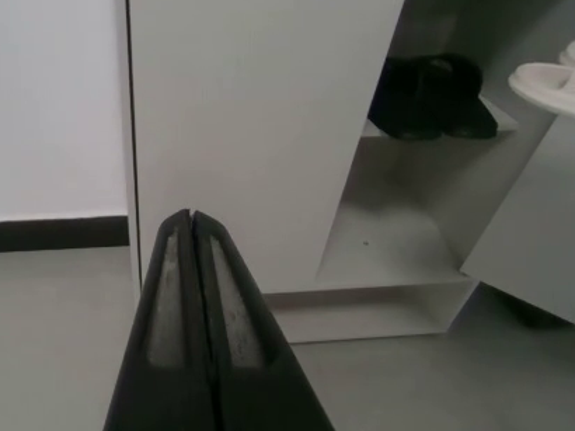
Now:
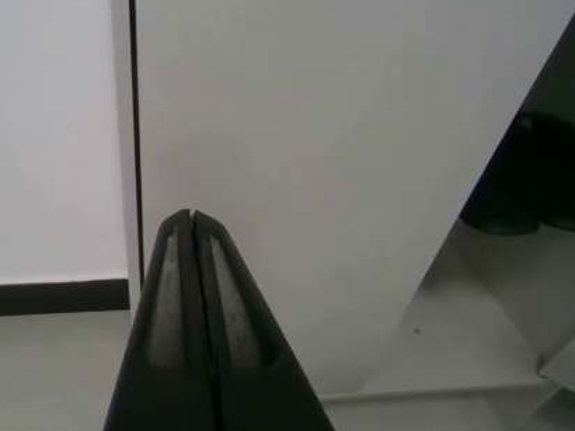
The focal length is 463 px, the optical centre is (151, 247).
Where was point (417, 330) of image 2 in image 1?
[365, 242]
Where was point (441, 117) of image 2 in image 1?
[341, 30]
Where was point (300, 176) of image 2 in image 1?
[246, 75]
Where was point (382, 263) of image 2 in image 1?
[315, 153]
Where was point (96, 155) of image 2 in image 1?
[100, 100]
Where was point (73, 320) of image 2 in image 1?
[80, 253]
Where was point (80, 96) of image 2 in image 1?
[87, 48]
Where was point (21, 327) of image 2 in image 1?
[35, 259]
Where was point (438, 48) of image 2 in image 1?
out of view
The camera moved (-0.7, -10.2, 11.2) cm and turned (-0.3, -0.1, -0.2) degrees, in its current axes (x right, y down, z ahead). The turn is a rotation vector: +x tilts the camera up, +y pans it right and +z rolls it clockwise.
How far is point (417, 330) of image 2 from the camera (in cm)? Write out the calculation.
In image 1: (365, 242)
Lens distortion: small
Corrected for the turn = (365, 242) rotated by (0.3, 0.1, 0.2) degrees = (366, 240)
Disparity in y = 240 - 330 = -90 px
Pixels from centre = 240 - 247 = -7 px
Depth = (focal length · move down - pixels from centre · move ahead) / disparity = (463 · (-10.2) - (-7) · 11.2) / (-90) = (-4722.6 - (-78.4)) / (-90) = -4644.2 / (-90) = 51.6 cm
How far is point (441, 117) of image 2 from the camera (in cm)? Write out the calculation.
In image 1: (341, 30)
Lens distortion: small
Corrected for the turn = (341, 30) rotated by (0.3, 0.1, 0.2) degrees = (343, 28)
Disparity in x = 343 - 441 = -98 px
Pixels from centre = 343 - 151 = 192 px
Depth = (focal length · move right - pixels from centre · move ahead) / disparity = (463 · (-0.7) - 192 · 11.2) / (-98) = (-324.1 - 2150.4) / (-98) = -2474.5 / (-98) = 25.2 cm
